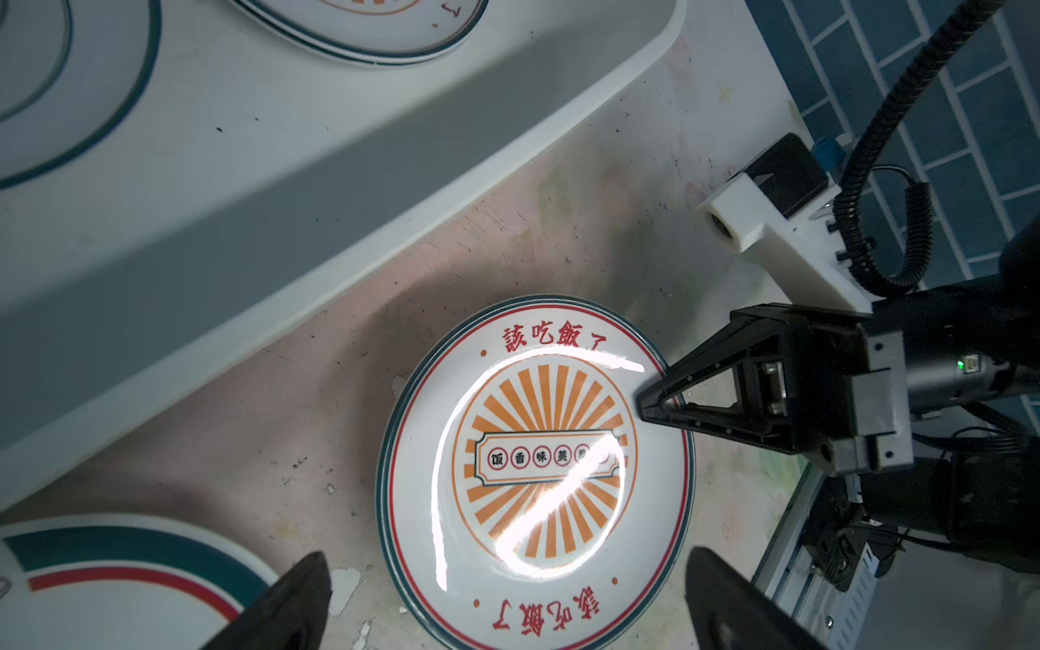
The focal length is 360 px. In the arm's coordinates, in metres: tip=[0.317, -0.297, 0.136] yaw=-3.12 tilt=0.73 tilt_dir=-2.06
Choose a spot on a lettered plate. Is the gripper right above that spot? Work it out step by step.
Lettered plate: at (536, 493)
Going straight down, the gripper lands at: (427, 498)
Offset right in the image ≈ 0.059 m
Offset up in the image ≈ -0.003 m
Image right, in the arm's axes = (cos(yaw), sin(yaw)) = (cos(-3.12), sin(-3.12)) = (-1.000, -0.022)
Image up, in the arm's axes = (-sin(yaw), cos(yaw)) = (0.022, -1.000)
Move = offset right × image right + offset up × image up = 0.059 × (-1.000, -0.022) + (-0.003) × (0.022, -1.000) = (-0.059, 0.002) m
Target = tip + move = (0.317, -0.297) + (-0.059, 0.002) = (0.258, -0.295) m
Length of the move = √((-0.059)² + 0.002²) = 0.059 m
Lined up (within 0.02 m)? 0.059 ≥ 0.02, so no
